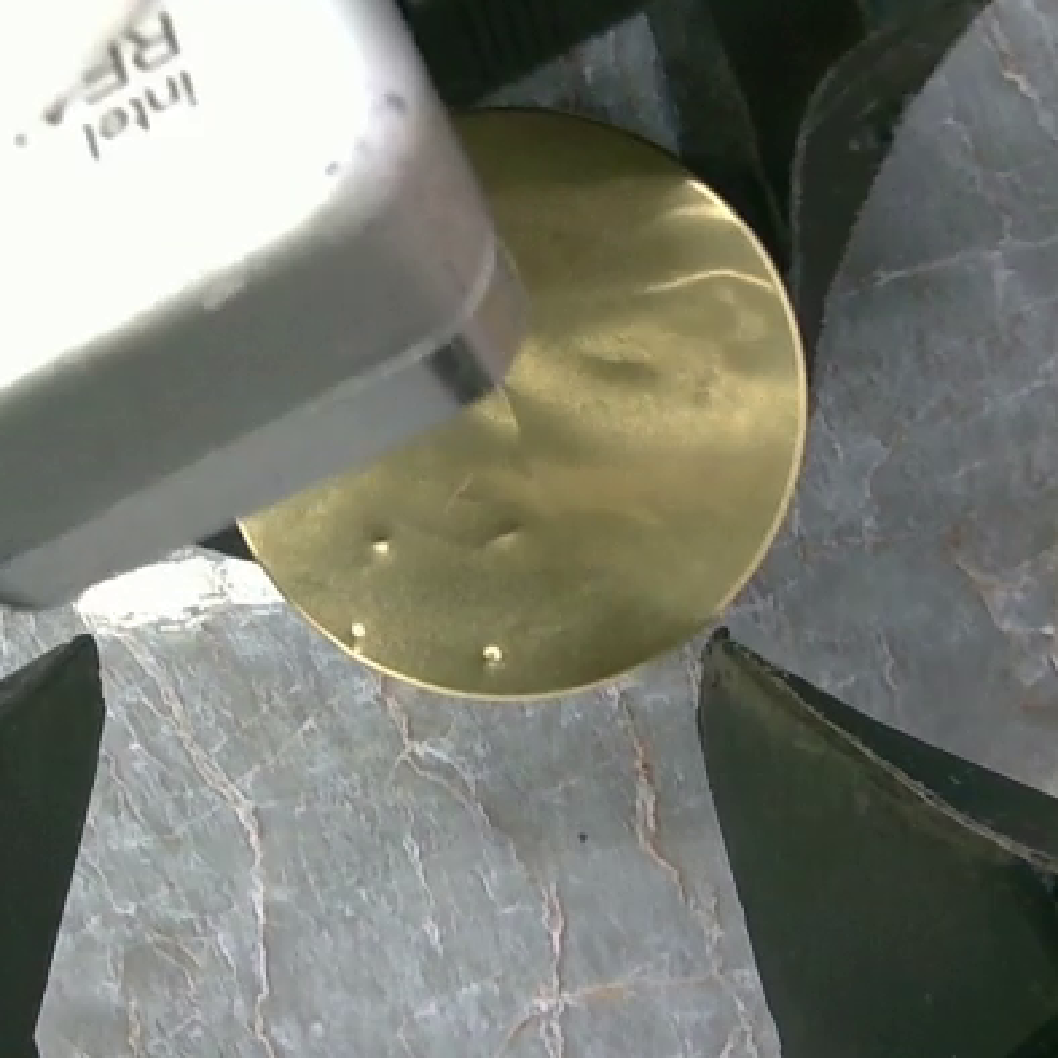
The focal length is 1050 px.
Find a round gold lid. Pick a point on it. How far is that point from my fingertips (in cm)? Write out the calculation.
Where the fingertips would meet: pixel (400, 675), depth: about 14.9 cm
Round gold lid: pixel (570, 527), depth: about 14.6 cm
Forward = object depth - fingertip depth = 14.6 - 14.9 = -0.3 cm
Right of the fingertips: about 2.4 cm
Down from the fingertips: about -2.1 cm
Distance = sqrt(forward^2 + right^2 + down^2) = sqrt((-0.3)^2 + 2.4^2 + (-2.1)^2) = 3.2 cm
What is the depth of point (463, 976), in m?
0.248
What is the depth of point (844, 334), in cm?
20.3
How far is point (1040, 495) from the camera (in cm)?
20.3
